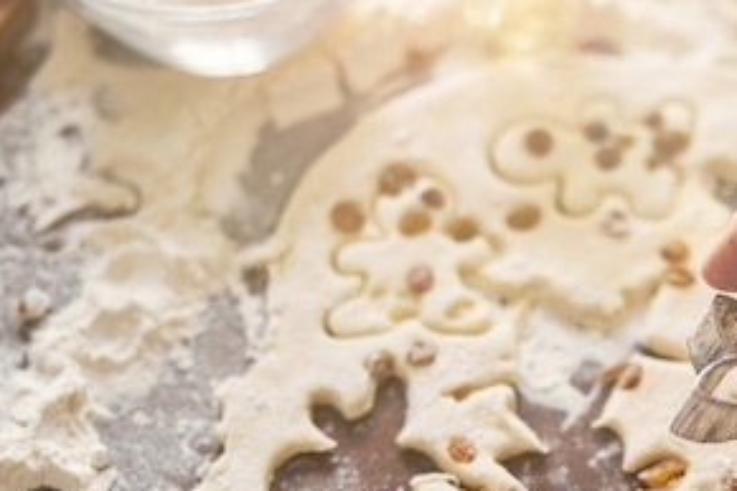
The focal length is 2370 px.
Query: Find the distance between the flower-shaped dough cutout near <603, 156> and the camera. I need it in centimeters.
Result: It's roughly 77.7 cm from the lens.
